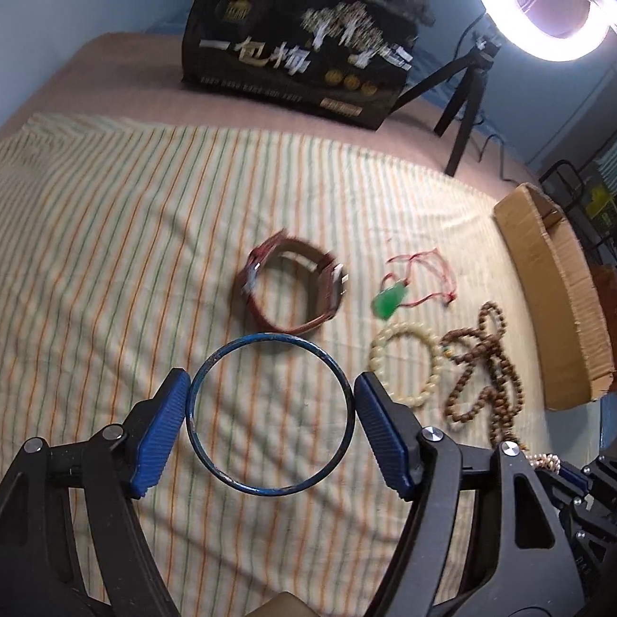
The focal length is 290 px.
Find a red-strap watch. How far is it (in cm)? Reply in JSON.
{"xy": [331, 273], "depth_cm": 16.7}
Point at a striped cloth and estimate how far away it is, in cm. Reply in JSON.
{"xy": [96, 243], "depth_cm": 16.1}
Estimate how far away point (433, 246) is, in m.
0.225
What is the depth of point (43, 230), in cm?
15.4
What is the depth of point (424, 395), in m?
0.167
